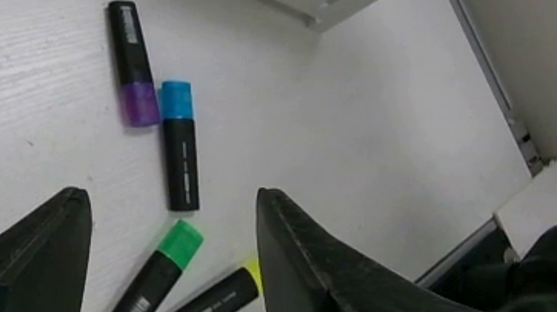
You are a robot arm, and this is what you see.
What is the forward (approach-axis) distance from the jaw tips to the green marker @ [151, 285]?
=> 10.2cm in the pointing direction.
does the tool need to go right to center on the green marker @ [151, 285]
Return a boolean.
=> False
